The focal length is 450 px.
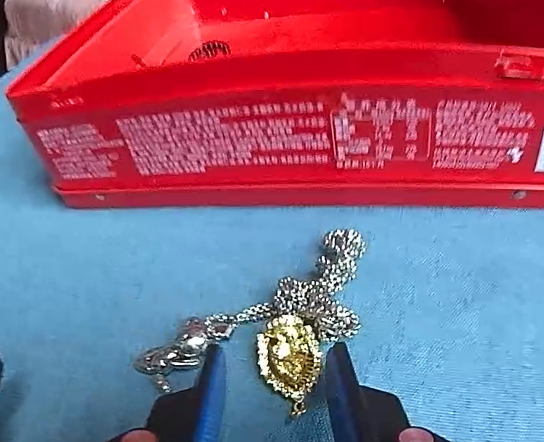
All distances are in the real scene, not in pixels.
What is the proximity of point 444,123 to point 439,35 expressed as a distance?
0.578ft

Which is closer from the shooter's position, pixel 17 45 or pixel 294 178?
pixel 294 178

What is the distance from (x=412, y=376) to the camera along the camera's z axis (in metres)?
0.12

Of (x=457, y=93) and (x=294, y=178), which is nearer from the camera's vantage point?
(x=457, y=93)

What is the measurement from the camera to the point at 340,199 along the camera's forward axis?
17.1cm

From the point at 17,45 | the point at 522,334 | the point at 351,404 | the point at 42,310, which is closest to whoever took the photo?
the point at 351,404

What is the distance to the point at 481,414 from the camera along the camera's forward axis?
0.11 m

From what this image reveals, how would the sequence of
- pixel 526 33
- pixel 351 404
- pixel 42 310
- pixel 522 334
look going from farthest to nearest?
pixel 526 33
pixel 42 310
pixel 522 334
pixel 351 404

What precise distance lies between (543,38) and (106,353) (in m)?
0.23

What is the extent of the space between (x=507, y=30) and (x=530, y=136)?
0.435 ft

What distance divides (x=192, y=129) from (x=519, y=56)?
113 mm

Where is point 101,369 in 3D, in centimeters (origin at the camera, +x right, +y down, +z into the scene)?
(-5.9, 5.0, 13.9)

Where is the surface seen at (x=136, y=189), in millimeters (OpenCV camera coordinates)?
(-57, -14, 184)

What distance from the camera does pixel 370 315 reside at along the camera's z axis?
0.14 metres

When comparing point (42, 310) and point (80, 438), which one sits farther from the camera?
point (42, 310)

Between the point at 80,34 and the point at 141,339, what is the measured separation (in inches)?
6.58

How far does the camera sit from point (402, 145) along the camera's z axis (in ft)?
0.48

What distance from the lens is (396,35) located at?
280 millimetres

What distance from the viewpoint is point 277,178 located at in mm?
169

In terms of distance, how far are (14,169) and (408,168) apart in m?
0.23

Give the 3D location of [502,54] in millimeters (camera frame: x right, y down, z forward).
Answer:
(68, -51, 114)

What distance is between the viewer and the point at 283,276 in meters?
0.15

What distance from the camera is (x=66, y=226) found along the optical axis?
0.20 meters
